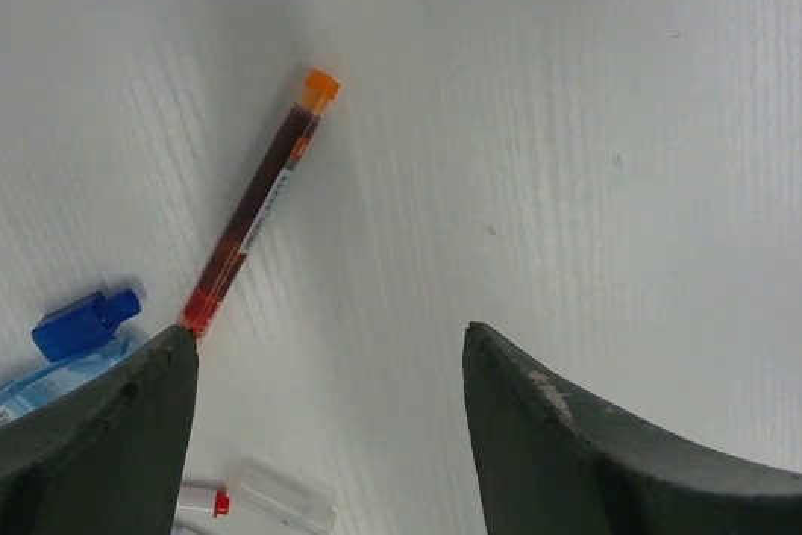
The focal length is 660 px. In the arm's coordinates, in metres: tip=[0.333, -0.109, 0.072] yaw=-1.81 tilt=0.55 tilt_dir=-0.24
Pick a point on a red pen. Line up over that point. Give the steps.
Red pen: at (305, 114)
Going straight down, the gripper lands at: (328, 245)
Error right in the picture: about -0.006 m
Error up in the picture: about 0.042 m
Picture right, in the arm's axes = (cos(yaw), sin(yaw)) = (cos(-1.81), sin(-1.81)) = (-0.237, -0.972)
Picture up, in the arm's axes = (-sin(yaw), cos(yaw)) = (0.972, -0.237)
Move = error right * picture right + error up * picture up = -0.006 * (-0.237, -0.972) + 0.042 * (0.972, -0.237) = (0.042, -0.004) m
Goal = tip + move = (0.333, -0.109) + (0.042, -0.004) = (0.375, -0.113) m
Distance to move = sqrt(0.042^2 + (-0.004)^2) = 0.042 m
Lined up to begin with (within 0.02 m)? 0.042 >= 0.02, so no
